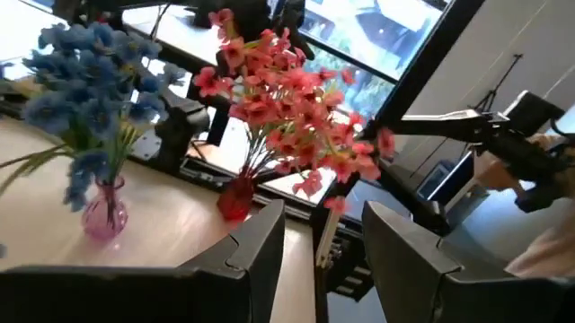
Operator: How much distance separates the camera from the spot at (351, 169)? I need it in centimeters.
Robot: 34.7 cm.
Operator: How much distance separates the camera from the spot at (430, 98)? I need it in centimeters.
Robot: 272.7 cm.
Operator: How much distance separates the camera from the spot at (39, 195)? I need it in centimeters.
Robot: 46.1 cm.
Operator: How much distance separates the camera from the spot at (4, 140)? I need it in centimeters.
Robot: 51.4 cm.
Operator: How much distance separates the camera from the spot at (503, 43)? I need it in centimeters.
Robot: 239.7 cm.
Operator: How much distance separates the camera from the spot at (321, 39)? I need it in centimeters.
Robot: 255.2 cm.
